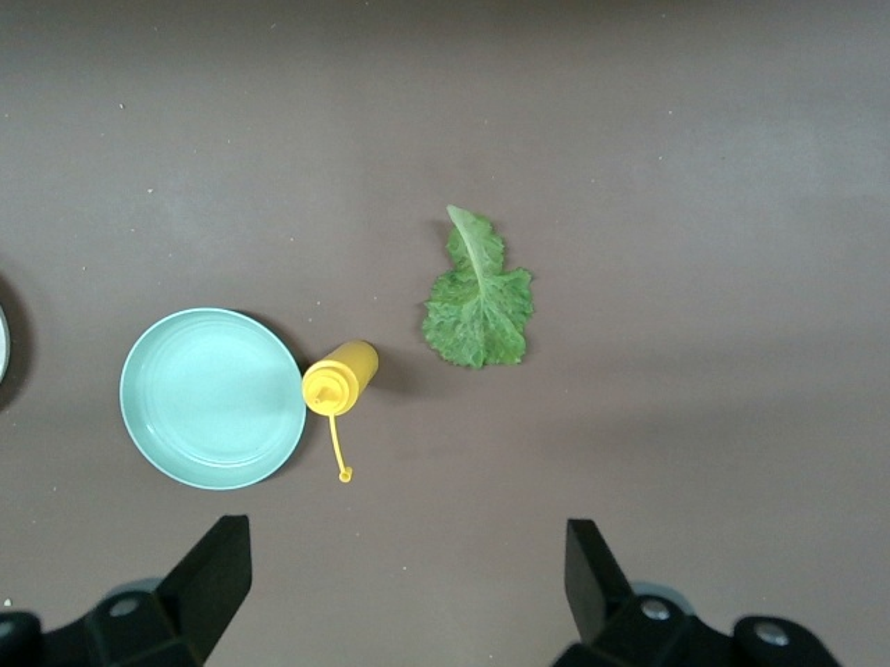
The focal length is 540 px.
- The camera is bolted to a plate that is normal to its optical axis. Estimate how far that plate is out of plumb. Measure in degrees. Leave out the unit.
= 82
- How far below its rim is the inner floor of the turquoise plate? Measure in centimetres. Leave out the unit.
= 2
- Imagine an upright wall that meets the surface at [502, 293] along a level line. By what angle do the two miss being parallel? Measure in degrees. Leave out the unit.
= 67
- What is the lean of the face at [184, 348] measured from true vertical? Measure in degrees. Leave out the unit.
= 83
